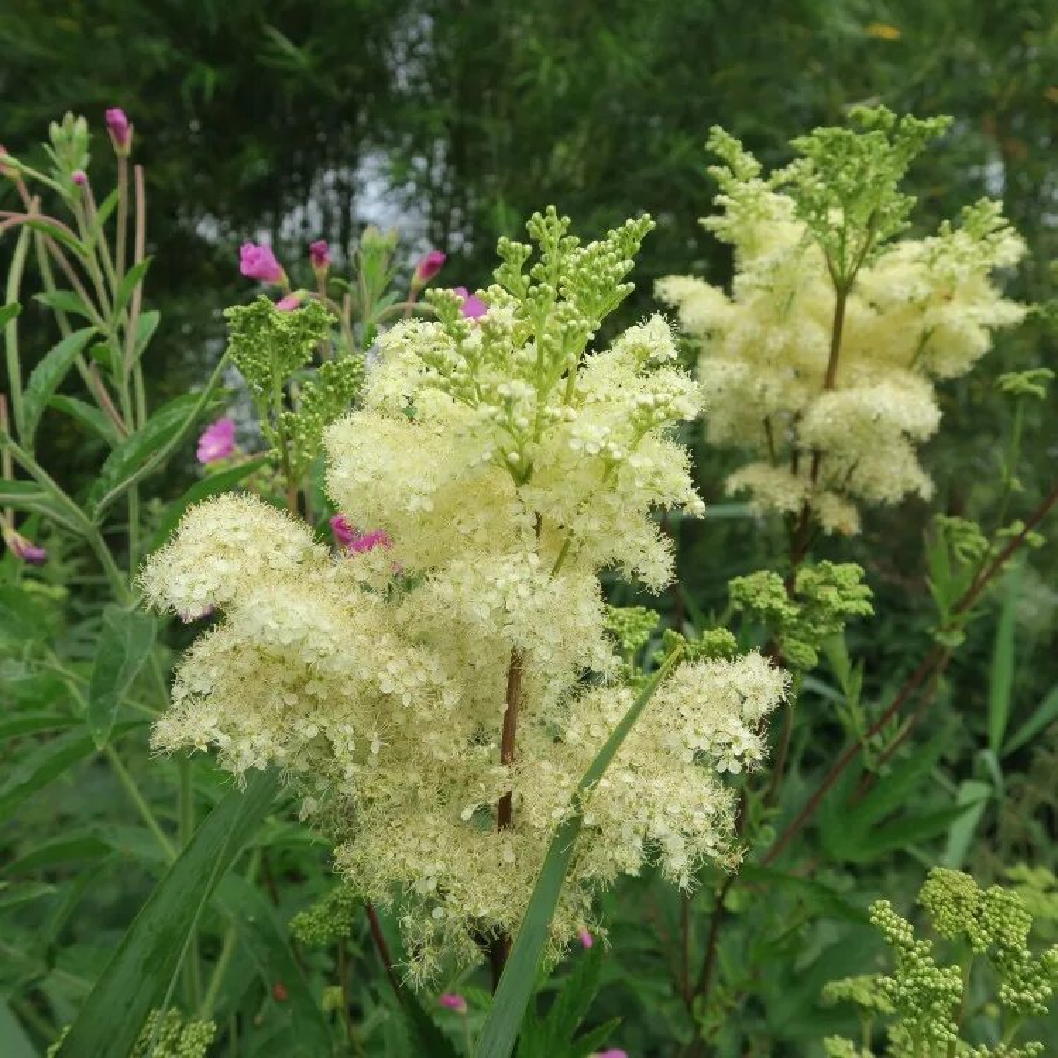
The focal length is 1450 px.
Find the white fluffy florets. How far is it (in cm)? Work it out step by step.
Pixel: (464, 628)
Endpoints: (430, 972), (515, 284)
Size in pixels = √((515 − 430)² + (972 − 284)²) = 693 px
Real size ≈ 15.1 cm
Distance from the camera = focal length × real size ÷ size in pixels = 1450 × 15.1 ÷ 693 = 31.6 cm
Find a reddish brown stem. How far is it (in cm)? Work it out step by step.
Pixel: (509, 735)
Endpoints: (501, 830), (515, 651)
Size in pixels = √((515 − 501)² + (830 − 651)²) = 180 px
Real size ≈ 4.0 cm
Distance from the camera = focal length × real size ÷ size in pixels = 1450 × 4.0 ÷ 180 = 32.2 cm
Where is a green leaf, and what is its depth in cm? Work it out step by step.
Pixel: (116, 665)
Endpoints: (96, 746), (133, 610)
Size in pixels = √((133 − 96)² + (746 − 610)²) = 141 px
Real size ≈ 3.4 cm
Distance from the camera = focal length × real size ÷ size in pixels = 1450 × 3.4 ÷ 141 = 35.0 cm
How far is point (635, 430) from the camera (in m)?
0.306
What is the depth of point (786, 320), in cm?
48.7
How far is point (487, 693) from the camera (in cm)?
32.8
